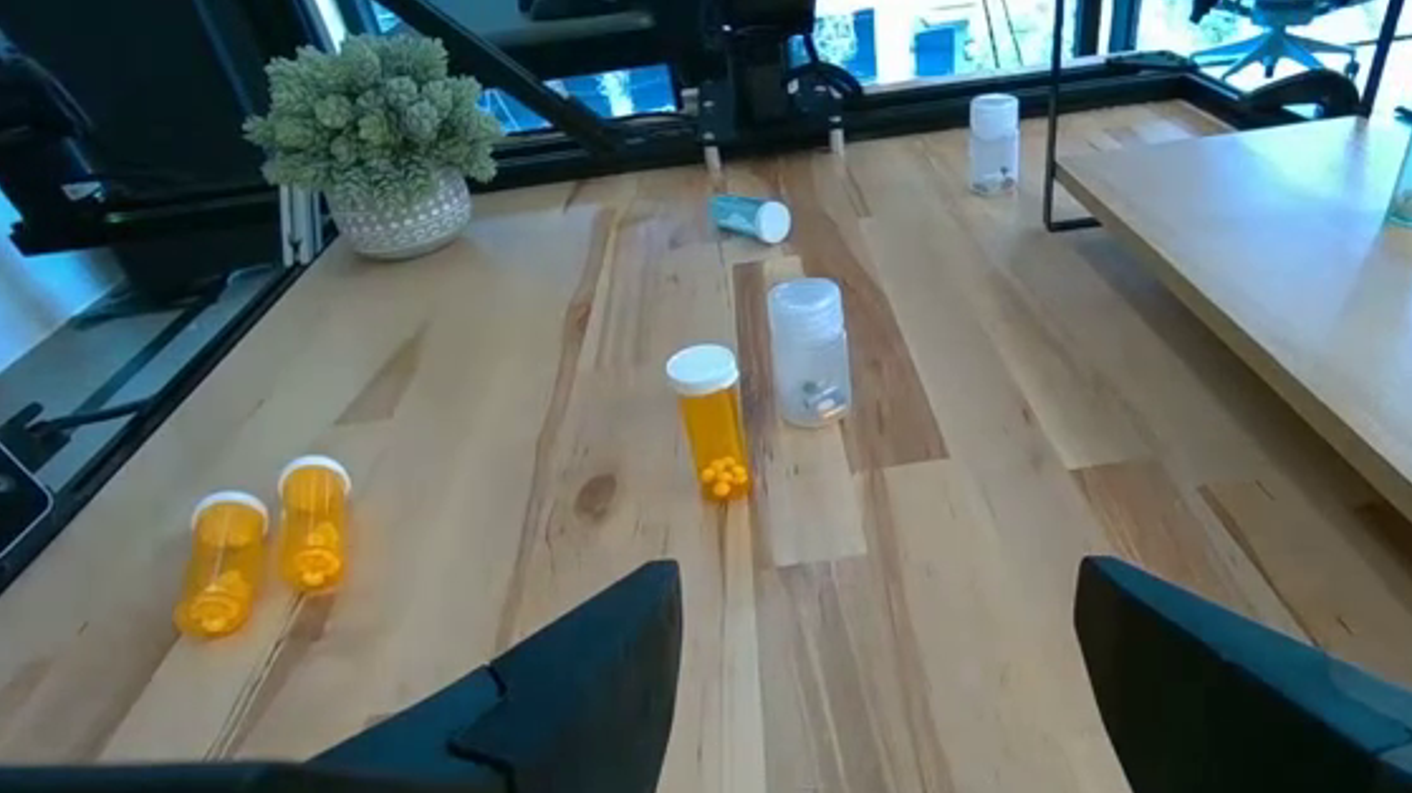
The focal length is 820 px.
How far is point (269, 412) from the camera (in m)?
0.439
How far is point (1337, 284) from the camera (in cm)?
34.9
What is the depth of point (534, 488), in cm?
36.3
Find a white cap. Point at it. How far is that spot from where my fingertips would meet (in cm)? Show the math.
Where the fingertips would meet: at (893, 591), depth ~ 10.9 cm
White cap: at (700, 369), depth ~ 31.0 cm
Ahead = object depth - fingertip depth = 31.0 - 10.9 = 20.1 cm
Right of the fingertips ~ -5.3 cm
Down from the fingertips ~ -4.9 cm
Straight-line distance = sqrt(ahead**2 + right**2 + down**2) = sqrt(20.1**2 + (-5.3)**2 + (-4.9)**2) = 21.4 cm
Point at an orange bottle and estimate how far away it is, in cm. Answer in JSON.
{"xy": [228, 516], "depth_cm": 33.2}
